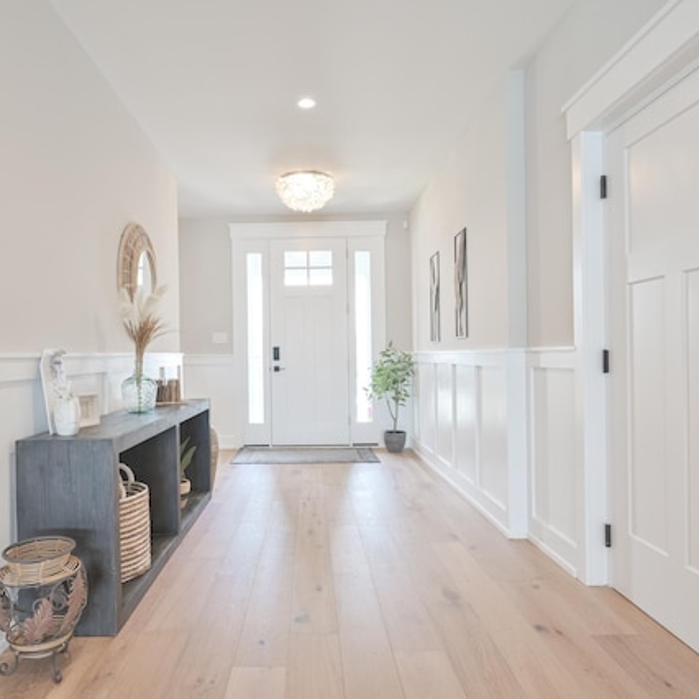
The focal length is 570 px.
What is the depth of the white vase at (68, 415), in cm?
204.9
